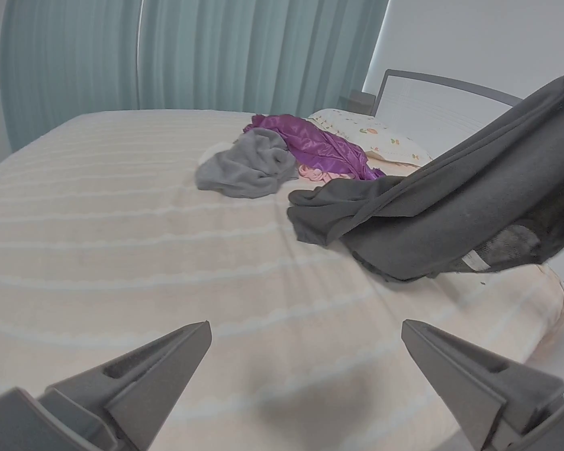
(1) How much farther away does the spot at (166, 102) sit than the spot at (489, 211) in millimetres? Format: JSON
Solution: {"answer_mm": 1142}
(2) Camera distance of the spot at (320, 249) in millimetres? Format: JSON
Solution: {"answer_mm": 332}
(3) Can you tell how far the spot at (325, 339) is from the camera in millimetres? Format: JSON
Solution: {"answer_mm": 215}
